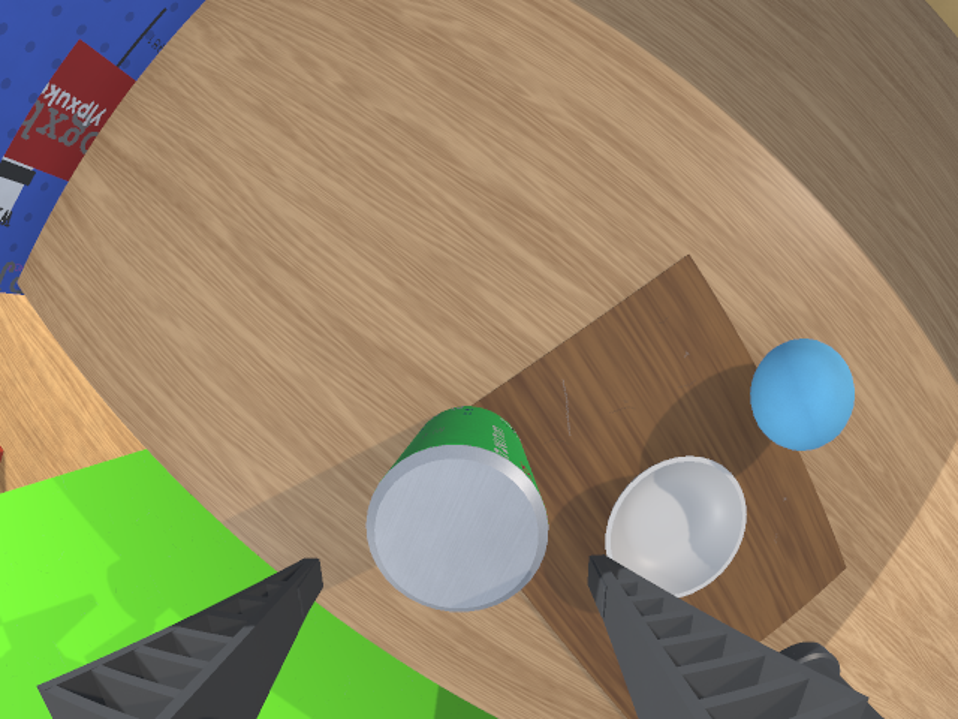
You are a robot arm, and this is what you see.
In the end effector's frame, what is the left/right and up/down move toward the can near [458, 514]? In mm, please. Use signs: + is right and down. +2, -17
Please identify which of the bowl near [678, 523] and pixel [84, 0] is closest to the gripper fingertips. bowl near [678, 523]
Give the lateral move that would center the gripper on the ball near [803, 394]. In mm, please. Count right as positive. +181
For the tool to point directly at pixel [428, 128], does it move up or down in the camera picture? up
Robot: what's my move to pixel [413, 643] in my own frame, on all axes? In mm, please. Count right and down and forward as positive. -35, +127, +134
Does aligning the hand with pixel [428, 128] involve moving right? no
From the fingertips, how far forward (along the gripper axis) is the ball near [803, 394]? In mm, please. 74
